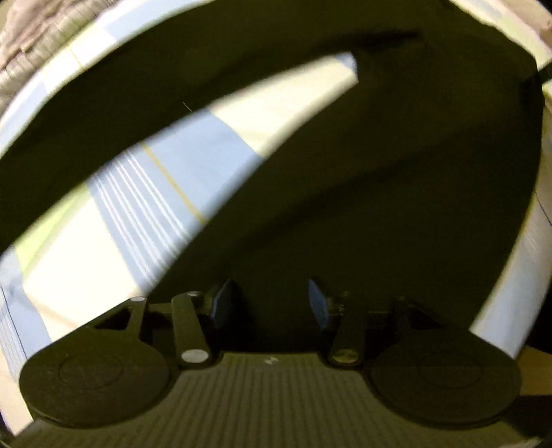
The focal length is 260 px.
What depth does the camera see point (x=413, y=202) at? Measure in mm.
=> 162 millimetres
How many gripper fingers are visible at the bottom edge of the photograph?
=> Two gripper fingers are visible.
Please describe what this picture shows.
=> The picture shows a dark piece of fabric, apparently a garment, spread over a patterned cloth in pale colours, with a black gripper in the foreground.
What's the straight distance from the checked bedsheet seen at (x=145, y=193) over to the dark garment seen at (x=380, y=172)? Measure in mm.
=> 185 millimetres
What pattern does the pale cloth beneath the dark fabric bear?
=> It bears a checked pattern of blue, white and yellowish blocks and lines.
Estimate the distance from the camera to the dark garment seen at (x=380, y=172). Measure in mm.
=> 169 millimetres
